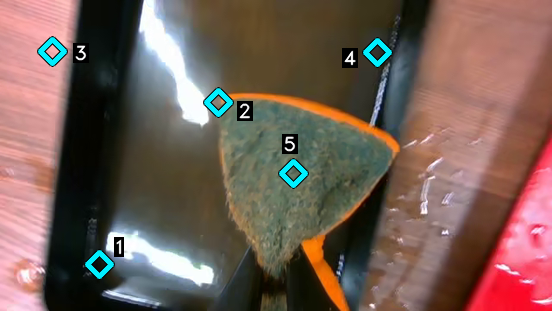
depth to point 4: 176 millimeters
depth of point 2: 184 millimeters
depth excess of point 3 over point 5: 112 millimeters
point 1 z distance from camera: 197 millimeters
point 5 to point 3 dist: 209 millimeters
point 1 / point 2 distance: 143 millimeters
